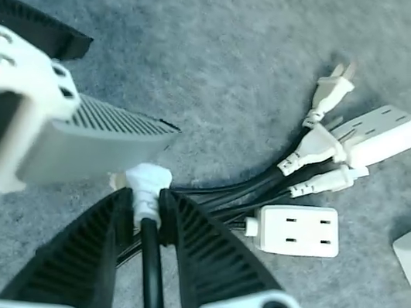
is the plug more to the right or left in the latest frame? right
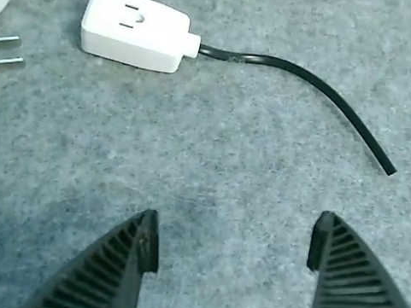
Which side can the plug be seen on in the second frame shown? left
